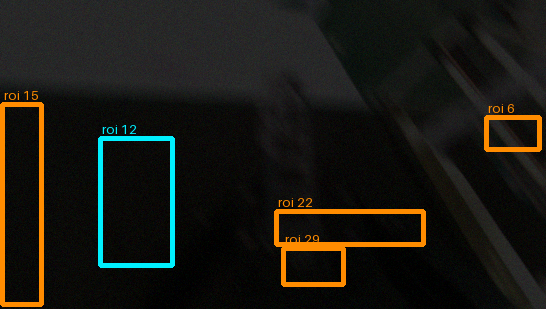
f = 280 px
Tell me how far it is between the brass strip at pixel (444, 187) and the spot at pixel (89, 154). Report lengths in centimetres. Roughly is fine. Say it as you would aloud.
thirty-six centimetres

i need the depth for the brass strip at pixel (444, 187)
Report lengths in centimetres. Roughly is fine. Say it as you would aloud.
thirty-three centimetres

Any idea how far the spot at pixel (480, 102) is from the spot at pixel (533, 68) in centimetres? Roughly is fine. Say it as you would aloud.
seven centimetres

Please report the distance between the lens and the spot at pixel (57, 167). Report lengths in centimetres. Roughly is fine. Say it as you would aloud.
nineteen centimetres

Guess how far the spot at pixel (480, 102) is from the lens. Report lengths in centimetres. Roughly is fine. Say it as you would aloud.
forty-two centimetres

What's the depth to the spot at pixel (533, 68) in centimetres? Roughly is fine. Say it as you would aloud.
thirty-eight centimetres

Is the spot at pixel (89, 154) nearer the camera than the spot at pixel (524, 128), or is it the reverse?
the spot at pixel (89, 154)

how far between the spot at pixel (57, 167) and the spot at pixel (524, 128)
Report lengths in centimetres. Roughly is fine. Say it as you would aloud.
ninety-four centimetres

